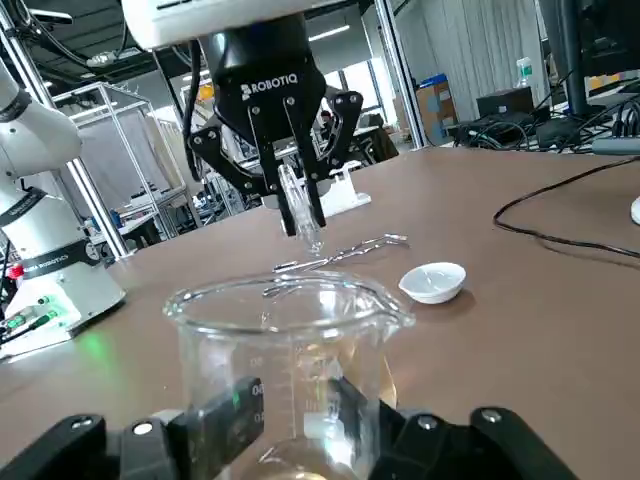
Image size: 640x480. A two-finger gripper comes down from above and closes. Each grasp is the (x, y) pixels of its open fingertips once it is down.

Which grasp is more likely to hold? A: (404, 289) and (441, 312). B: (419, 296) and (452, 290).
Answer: A

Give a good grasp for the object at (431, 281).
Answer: [[394, 302], [478, 284]]

